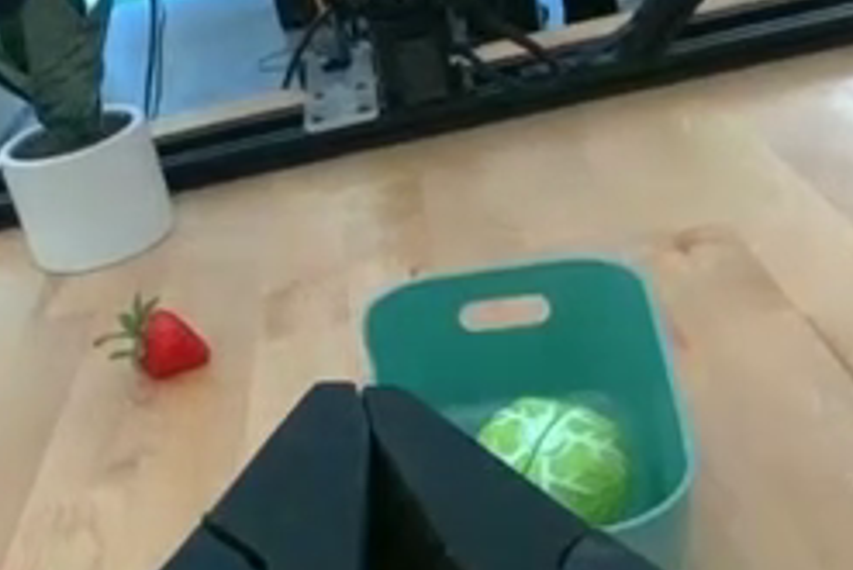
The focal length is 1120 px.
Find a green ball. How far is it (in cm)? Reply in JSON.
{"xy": [554, 440], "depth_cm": 35.2}
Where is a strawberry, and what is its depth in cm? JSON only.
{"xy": [164, 343], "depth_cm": 53.2}
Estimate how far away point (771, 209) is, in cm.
54.0
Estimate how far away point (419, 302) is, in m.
0.431
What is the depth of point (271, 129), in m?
0.802
